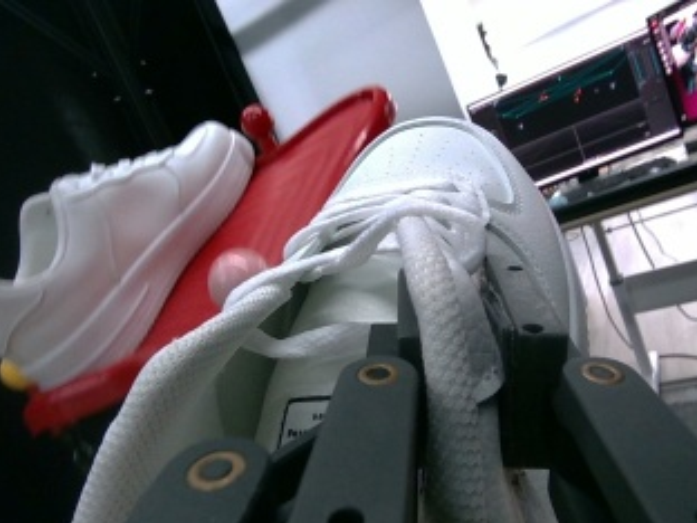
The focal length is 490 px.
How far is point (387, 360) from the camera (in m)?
0.08
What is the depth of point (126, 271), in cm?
37.1
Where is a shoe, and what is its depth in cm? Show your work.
Pixel: (115, 229)
Edges: (8, 360), (203, 124)
Size in pixels = sqrt((203 - 8)^2 + (360 - 124)^2) = 306 px
Real size: about 25.1 cm
Distance = focal length * real size / size in pixels = 490 * 25.1 / 306 = 40.2 cm
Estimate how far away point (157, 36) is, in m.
1.56
